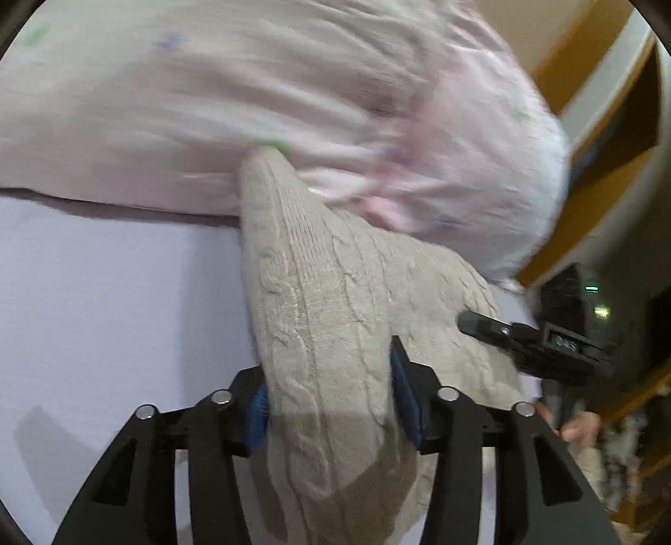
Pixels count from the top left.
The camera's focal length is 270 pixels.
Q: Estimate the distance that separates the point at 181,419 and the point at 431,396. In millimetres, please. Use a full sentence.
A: Between the point at 181,419 and the point at 431,396, the distance is 83 mm.
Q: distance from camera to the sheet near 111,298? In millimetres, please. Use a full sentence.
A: From the viewpoint of this photo, the sheet near 111,298 is 115 mm away.
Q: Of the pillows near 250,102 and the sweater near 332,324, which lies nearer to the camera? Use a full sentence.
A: Out of the pillows near 250,102 and the sweater near 332,324, closest to the camera is the sweater.
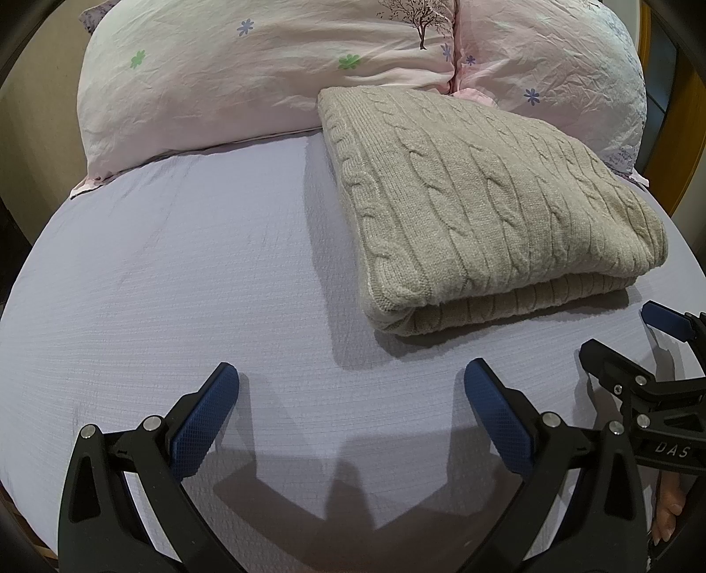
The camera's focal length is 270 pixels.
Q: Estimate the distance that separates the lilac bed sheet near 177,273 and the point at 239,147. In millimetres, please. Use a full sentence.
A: Between the lilac bed sheet near 177,273 and the point at 239,147, the distance is 156 mm.
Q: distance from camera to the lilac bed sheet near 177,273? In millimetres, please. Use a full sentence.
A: From the viewpoint of this photo, the lilac bed sheet near 177,273 is 141 mm away.
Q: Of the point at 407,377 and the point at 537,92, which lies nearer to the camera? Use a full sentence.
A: Out of the point at 407,377 and the point at 537,92, closest to the camera is the point at 407,377.
